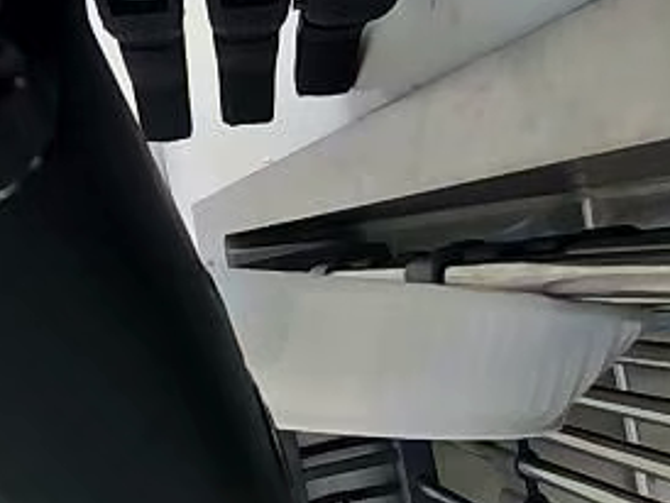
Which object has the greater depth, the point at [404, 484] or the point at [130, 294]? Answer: My answer is the point at [404, 484].
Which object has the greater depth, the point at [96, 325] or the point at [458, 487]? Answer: My answer is the point at [458, 487].
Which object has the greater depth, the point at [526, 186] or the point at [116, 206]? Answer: My answer is the point at [526, 186].
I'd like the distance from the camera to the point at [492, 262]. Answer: 165 mm from the camera.
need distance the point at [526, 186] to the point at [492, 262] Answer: Best guess: 20 mm.
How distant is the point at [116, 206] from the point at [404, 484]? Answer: Around 346 mm.
